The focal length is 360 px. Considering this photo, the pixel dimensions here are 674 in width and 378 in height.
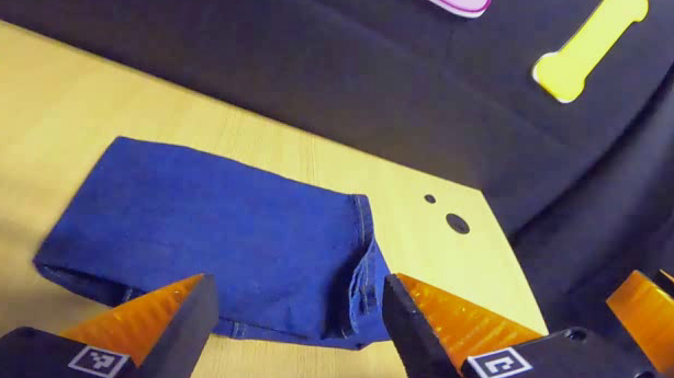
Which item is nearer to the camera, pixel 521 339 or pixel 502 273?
pixel 521 339

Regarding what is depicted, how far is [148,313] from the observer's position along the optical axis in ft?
0.346

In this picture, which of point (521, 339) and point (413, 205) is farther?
point (413, 205)

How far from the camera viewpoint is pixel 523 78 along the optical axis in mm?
465

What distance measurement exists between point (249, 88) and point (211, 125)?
3.59 inches

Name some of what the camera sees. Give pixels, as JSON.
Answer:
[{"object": "jeans", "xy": [218, 240]}]

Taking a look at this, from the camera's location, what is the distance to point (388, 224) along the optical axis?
0.557 m

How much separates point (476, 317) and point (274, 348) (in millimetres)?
267

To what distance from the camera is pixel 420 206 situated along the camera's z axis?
0.636 meters

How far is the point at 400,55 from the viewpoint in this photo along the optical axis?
0.431 m

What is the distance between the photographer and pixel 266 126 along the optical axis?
58.6 cm

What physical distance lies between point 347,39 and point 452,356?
0.420 m

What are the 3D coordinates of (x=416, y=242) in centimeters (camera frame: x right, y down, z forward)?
(12.8, 10.2, 55.5)

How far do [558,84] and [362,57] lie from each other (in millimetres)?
340

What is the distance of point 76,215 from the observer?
0.906 ft

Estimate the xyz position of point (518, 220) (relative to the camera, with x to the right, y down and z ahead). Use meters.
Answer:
(0.485, 0.117, 0.856)

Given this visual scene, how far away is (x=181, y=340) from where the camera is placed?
0.329ft
